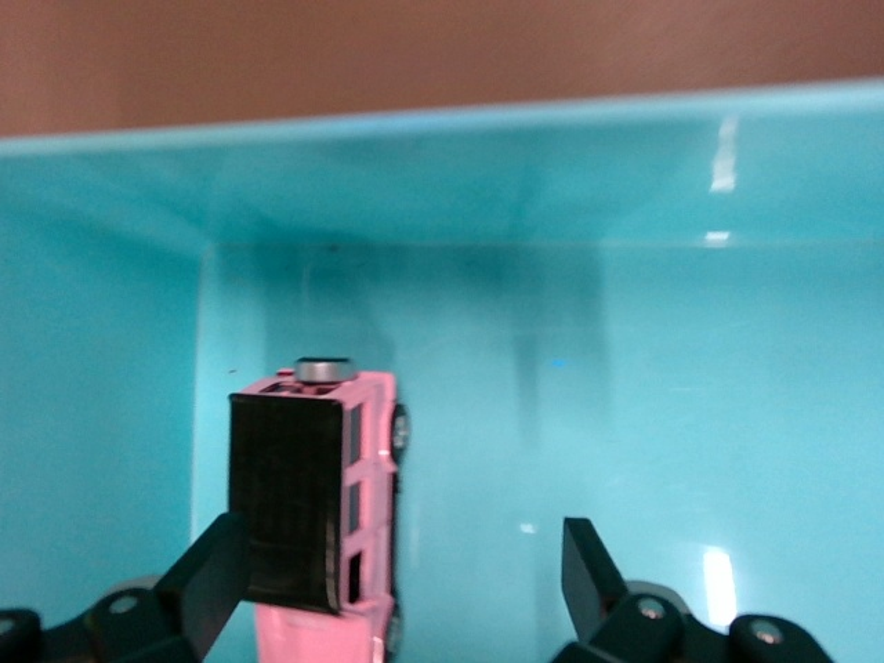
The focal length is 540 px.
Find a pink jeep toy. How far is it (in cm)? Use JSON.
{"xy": [318, 428], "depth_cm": 17.0}
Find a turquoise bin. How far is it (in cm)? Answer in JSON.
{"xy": [618, 297], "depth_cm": 19.5}
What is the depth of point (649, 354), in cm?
19.1
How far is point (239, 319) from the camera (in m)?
0.230
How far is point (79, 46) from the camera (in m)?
0.254
